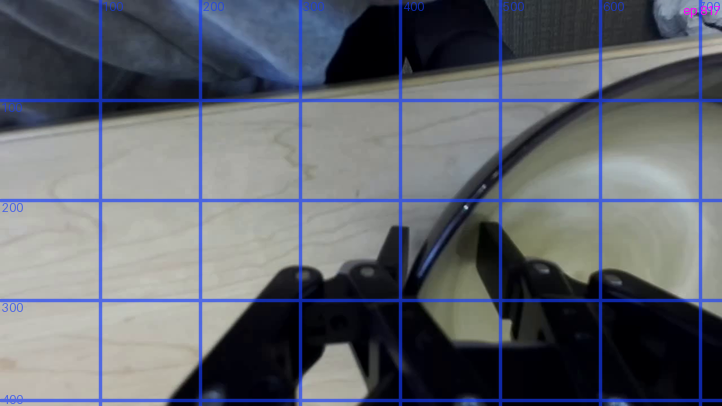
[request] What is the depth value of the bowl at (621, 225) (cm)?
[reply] 19.3 cm
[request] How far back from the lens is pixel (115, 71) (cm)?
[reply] 17.1 cm
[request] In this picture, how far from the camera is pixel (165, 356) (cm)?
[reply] 18.4 cm
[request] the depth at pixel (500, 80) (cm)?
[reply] 16.1 cm
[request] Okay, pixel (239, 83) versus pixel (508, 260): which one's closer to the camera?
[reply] Pixel (508, 260)
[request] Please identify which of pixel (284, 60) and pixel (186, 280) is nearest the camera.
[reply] Pixel (284, 60)
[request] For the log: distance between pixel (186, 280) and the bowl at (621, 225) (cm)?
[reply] 19.6 cm
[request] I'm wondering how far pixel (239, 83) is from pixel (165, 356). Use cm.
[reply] 12.7 cm
